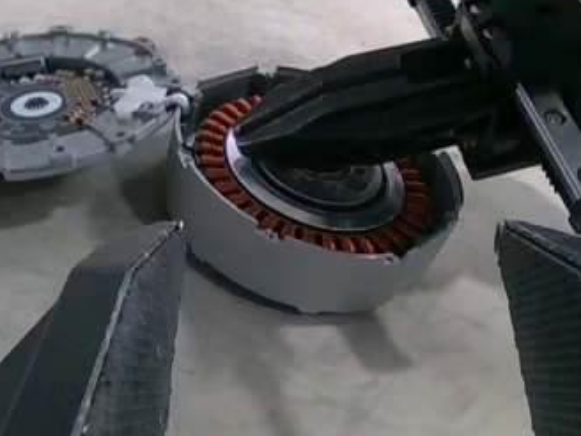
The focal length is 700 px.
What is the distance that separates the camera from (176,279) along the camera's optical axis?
0.11 metres

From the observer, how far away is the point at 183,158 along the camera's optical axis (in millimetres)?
195

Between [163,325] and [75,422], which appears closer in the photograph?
[75,422]

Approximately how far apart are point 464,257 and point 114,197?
0.379ft

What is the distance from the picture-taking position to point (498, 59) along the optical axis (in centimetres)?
18.4

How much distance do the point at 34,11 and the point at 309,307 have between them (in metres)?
0.17

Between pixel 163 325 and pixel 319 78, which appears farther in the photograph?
pixel 319 78

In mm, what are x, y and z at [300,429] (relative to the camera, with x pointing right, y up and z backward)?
(2, -50, -169)

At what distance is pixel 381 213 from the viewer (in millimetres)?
206

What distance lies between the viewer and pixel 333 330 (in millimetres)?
195

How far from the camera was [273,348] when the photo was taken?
185 millimetres

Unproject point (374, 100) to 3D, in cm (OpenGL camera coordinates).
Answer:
(2.4, 3.3, -19.5)

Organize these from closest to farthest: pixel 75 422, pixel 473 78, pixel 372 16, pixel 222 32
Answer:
1. pixel 75 422
2. pixel 473 78
3. pixel 222 32
4. pixel 372 16

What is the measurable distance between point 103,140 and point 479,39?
107 millimetres

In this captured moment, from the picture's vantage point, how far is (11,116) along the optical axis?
209mm

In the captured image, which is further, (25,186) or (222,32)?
(222,32)

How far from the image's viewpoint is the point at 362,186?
0.21 metres

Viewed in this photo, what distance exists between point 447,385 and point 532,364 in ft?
0.34

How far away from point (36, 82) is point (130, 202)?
0.05m

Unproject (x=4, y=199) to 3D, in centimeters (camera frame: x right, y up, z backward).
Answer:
(-8.0, 0.5, -19.6)

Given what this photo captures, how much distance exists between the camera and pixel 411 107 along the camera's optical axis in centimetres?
19.5

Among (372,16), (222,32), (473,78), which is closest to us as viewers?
(473,78)

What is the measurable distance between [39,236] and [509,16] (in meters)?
0.14
